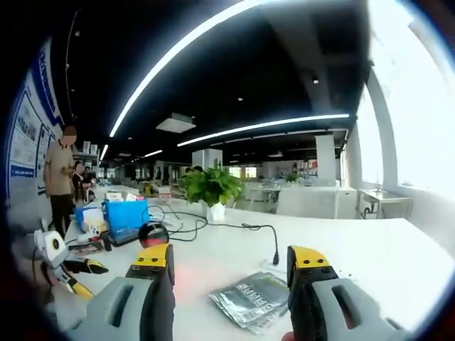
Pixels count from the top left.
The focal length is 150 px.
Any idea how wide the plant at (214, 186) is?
0.198 m.
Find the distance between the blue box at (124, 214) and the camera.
0.524 m.
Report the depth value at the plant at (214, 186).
0.792 m.
